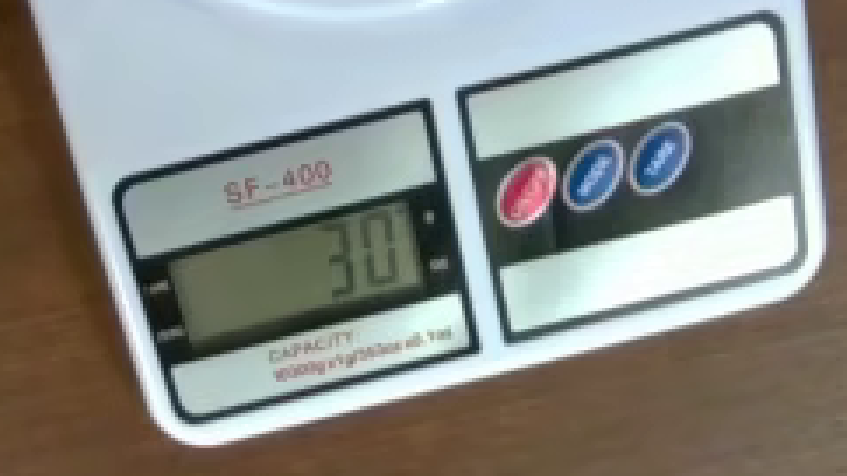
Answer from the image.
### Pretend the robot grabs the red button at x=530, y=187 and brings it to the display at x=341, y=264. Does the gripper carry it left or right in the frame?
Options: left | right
left

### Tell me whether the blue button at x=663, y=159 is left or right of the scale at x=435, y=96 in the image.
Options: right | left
right

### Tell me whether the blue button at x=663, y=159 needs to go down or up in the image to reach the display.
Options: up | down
down

